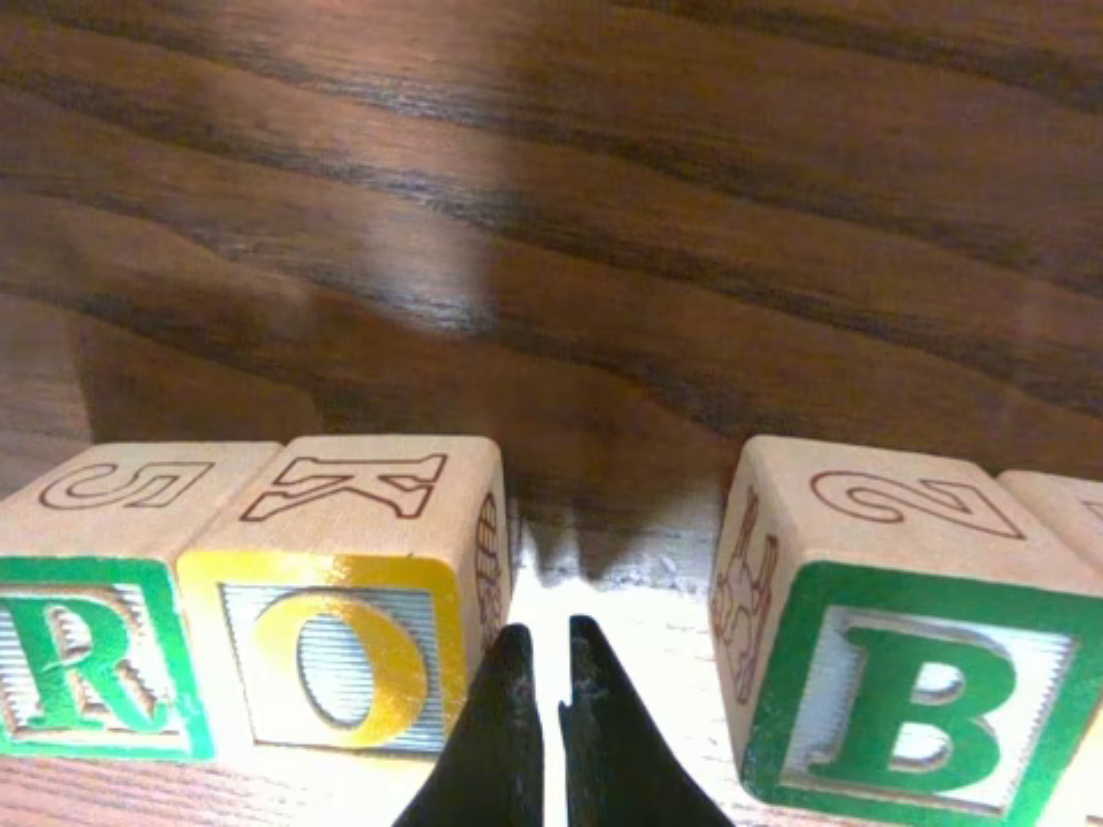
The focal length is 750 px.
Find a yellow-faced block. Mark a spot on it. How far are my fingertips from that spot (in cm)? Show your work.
Where the fingertips would meet: at (526, 684), depth ~ 9.5 cm
Yellow-faced block: at (343, 577), depth ~ 7.3 cm
Forward = object depth - fingertip depth = 7.3 - 9.5 = -2.2 cm
Right of the fingertips ~ -1.8 cm
Down from the fingertips ~ -1.8 cm
Distance = sqrt(forward**2 + right**2 + down**2) = sqrt((-2.2)**2 + (-1.8)**2 + (-1.8)**2) = 3.4 cm
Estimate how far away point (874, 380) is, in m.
0.091
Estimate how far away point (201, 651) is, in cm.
7.8
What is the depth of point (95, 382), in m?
0.103
